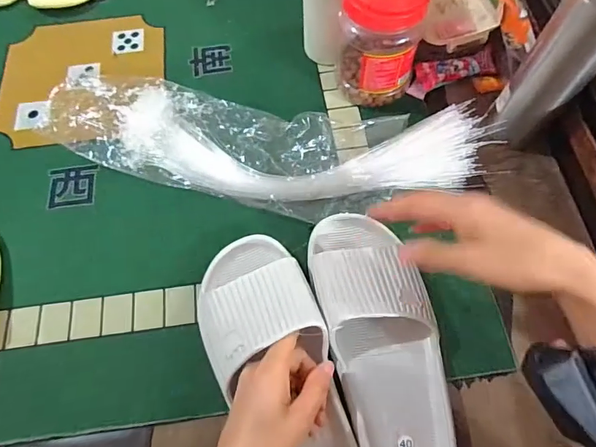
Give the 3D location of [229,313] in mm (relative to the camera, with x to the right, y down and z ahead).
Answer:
(-60, 79, 365)

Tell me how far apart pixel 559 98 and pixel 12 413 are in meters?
0.61

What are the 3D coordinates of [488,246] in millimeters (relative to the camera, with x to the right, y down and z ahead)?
(138, 17, 301)

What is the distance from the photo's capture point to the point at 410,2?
1.358ft

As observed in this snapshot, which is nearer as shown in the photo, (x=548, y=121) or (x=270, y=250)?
(x=270, y=250)

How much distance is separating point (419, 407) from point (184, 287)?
0.25m

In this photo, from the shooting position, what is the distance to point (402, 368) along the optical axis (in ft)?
1.22

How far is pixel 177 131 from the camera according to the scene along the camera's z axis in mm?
474

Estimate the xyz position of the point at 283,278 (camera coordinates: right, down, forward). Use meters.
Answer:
(-0.013, 0.050, 0.376)

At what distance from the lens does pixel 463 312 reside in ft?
1.31

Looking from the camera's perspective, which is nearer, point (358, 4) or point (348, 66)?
point (358, 4)

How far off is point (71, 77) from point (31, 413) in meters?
0.40

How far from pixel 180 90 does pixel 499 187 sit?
1.281ft

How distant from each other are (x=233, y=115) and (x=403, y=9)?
21.3cm

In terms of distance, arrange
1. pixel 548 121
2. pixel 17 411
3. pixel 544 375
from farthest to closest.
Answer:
pixel 548 121
pixel 17 411
pixel 544 375

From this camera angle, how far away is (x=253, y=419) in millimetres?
303

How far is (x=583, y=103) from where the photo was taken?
42.7 cm

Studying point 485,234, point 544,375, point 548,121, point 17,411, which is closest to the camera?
point 544,375

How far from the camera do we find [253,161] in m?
0.46

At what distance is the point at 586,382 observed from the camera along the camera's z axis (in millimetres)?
272

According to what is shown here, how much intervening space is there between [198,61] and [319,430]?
0.47 m

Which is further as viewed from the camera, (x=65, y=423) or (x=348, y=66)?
(x=348, y=66)

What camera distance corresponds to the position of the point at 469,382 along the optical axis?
1.261 ft
